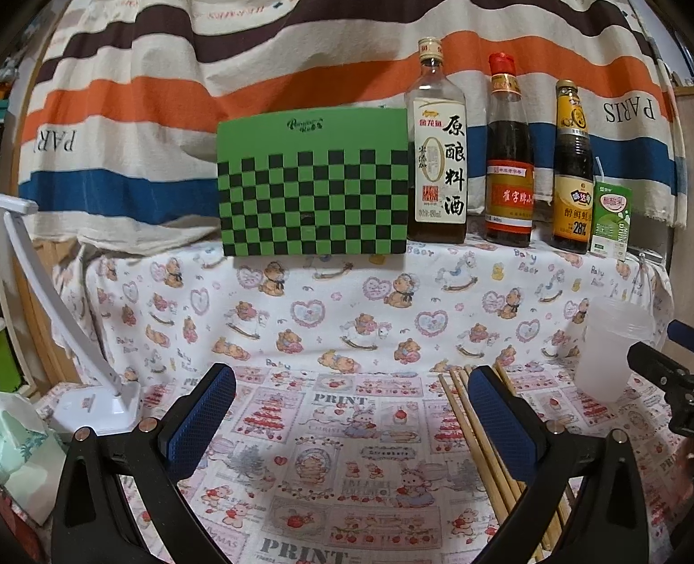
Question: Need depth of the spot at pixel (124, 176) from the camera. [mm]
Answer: Approx. 252 mm.

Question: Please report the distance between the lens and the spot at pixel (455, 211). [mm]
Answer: Approx. 276 mm.

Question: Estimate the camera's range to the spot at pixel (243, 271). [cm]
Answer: Approx. 27.3 cm.

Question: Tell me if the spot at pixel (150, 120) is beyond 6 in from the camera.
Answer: Yes.

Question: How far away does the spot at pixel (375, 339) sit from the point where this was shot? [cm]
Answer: Approx. 29.4 cm.

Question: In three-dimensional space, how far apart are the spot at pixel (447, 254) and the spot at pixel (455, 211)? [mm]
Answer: Approx. 54 mm.

